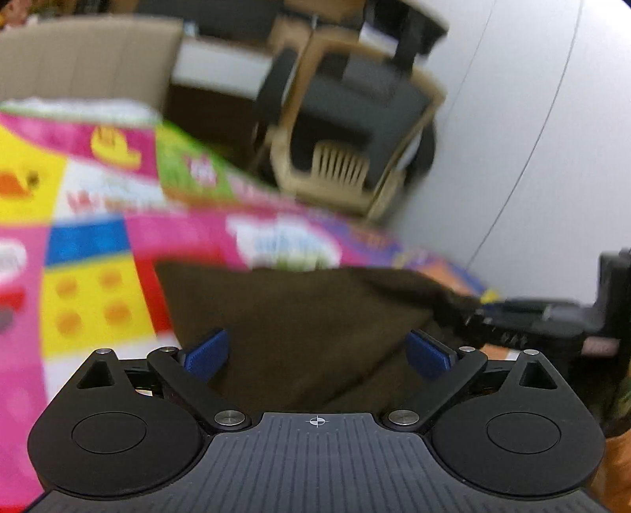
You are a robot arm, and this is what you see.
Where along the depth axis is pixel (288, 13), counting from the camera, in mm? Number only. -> 1134
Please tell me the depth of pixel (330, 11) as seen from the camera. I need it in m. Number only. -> 1.194
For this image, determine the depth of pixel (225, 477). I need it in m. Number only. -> 0.041
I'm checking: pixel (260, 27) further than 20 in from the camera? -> Yes.
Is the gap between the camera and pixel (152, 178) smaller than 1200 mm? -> Yes.
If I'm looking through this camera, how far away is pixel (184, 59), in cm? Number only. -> 80.8
